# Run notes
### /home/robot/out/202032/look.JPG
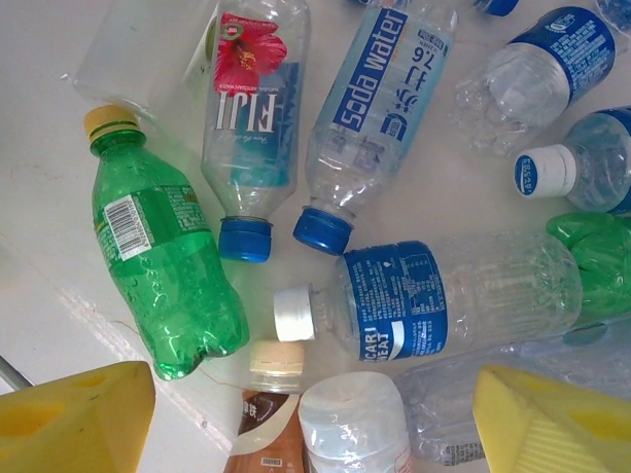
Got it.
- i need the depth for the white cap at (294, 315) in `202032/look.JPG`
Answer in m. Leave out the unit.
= 0.216
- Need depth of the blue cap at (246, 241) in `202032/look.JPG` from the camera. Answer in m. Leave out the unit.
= 0.228
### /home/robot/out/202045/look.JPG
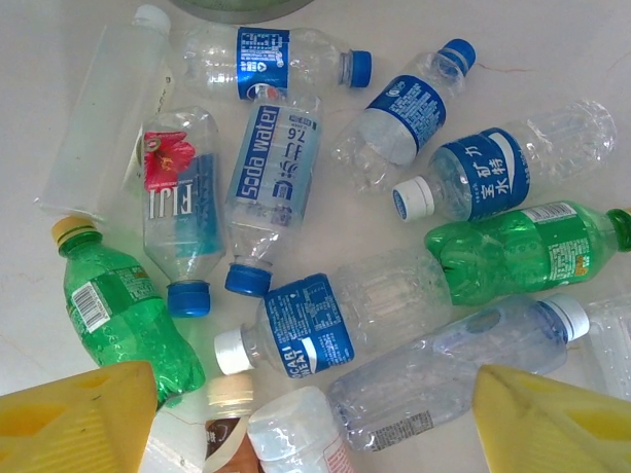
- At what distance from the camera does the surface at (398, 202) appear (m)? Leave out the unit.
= 0.307
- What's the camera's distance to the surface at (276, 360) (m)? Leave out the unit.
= 0.263
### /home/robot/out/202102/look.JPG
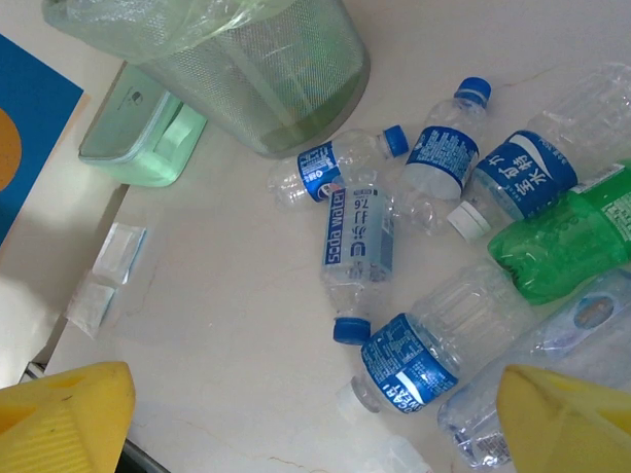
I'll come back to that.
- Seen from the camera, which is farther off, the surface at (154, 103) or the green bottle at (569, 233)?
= surface at (154, 103)
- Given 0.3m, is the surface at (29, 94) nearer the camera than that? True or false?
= False.
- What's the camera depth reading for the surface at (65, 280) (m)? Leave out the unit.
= 0.747
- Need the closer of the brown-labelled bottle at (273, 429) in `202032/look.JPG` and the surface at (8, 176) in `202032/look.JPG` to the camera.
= brown-labelled bottle at (273, 429) in `202032/look.JPG`
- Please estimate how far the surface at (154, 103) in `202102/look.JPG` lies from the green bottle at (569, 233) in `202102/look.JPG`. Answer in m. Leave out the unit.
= 0.600
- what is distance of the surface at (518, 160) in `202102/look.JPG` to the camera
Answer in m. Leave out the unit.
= 0.297
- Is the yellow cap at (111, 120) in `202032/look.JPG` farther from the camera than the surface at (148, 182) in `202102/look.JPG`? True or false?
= False.
